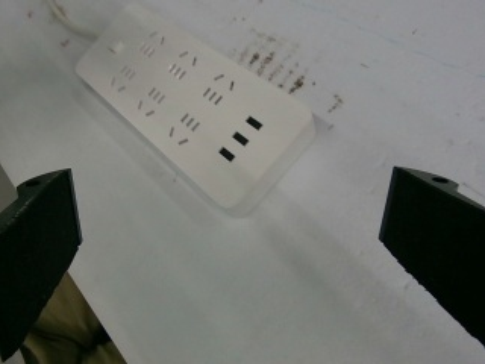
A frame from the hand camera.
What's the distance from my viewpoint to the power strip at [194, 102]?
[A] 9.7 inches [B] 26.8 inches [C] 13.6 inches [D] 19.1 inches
A
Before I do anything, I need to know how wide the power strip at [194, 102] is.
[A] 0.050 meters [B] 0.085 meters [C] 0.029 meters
B
